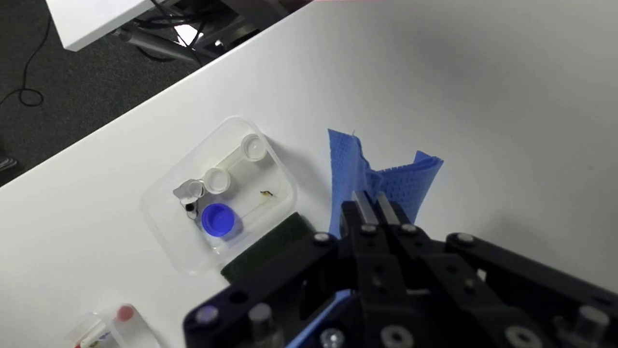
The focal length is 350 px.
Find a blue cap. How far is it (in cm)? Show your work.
Pixel: (217, 214)
Edge pixels: (217, 203), (217, 236)
Apparent span = 236 − 203 = 33 px
Actual span ≈ 4.0 cm
Depth = focal length × actual span / apparent span = 350 × 4.0 / 33 = 42.4 cm
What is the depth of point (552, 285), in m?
0.097
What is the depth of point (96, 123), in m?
1.488
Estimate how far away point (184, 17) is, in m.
0.934
